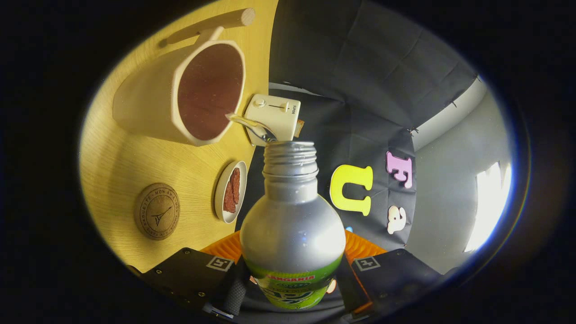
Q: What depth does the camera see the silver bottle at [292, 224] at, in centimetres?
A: 6.9 cm
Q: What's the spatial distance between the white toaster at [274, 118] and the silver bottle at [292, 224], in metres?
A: 0.402 m
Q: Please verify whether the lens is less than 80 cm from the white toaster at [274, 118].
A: Yes
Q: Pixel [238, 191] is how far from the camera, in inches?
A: 18.5 in
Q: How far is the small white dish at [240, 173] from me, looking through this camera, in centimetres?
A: 46.9 cm
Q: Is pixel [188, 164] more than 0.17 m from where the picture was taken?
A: Yes
